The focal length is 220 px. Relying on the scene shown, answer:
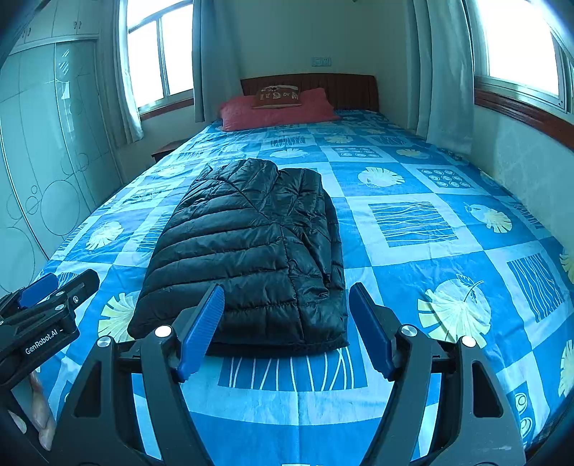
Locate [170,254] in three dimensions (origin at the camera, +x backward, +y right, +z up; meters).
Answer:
(-0.242, -0.143, -0.028)

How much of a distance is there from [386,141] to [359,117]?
703 millimetres

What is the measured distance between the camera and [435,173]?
23.40 inches

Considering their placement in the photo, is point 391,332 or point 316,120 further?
point 316,120

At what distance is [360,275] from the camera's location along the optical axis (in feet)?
1.03

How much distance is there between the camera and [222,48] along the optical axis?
1.31 metres

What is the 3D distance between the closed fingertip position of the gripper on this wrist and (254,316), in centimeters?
6.3

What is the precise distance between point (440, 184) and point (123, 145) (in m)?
2.74

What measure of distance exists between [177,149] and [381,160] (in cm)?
110.5

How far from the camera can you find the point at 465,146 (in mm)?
575

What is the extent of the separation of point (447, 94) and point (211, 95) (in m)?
1.73

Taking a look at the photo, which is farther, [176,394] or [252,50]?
[252,50]

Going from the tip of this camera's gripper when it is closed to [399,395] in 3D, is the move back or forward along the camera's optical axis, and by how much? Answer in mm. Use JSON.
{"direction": "back", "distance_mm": 86}

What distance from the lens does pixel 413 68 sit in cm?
72.5

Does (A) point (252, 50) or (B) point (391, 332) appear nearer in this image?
(B) point (391, 332)

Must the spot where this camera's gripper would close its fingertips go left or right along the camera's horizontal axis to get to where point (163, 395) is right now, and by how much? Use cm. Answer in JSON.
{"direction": "left", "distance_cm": 3.7}

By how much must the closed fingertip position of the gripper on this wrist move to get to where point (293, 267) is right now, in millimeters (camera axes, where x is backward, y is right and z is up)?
(-75, 4, 3)

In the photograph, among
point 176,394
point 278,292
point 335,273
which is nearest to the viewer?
point 176,394

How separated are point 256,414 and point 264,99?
1.66 m

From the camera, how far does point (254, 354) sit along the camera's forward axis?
0.22 meters

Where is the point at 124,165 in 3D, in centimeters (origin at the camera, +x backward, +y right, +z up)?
(-197.4, -189.5, 76.6)

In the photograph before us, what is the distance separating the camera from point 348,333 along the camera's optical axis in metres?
0.24

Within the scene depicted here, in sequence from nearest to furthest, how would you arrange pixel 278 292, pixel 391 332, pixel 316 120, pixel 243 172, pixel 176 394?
pixel 176 394, pixel 391 332, pixel 278 292, pixel 243 172, pixel 316 120

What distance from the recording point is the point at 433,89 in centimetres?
57.8

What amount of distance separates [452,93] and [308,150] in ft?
2.05

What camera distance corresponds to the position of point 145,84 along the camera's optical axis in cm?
159.3

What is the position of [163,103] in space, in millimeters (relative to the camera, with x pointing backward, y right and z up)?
(-1739, -1289, 1319)
